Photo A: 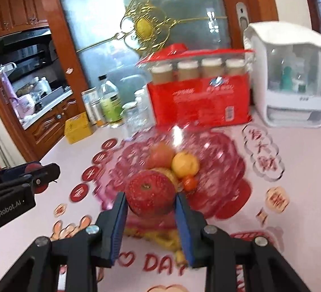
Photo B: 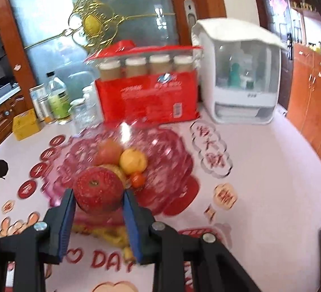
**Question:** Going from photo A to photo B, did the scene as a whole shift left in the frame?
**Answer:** yes

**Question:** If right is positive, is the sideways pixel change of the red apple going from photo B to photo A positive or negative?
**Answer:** positive

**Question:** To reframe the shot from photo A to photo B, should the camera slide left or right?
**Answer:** right

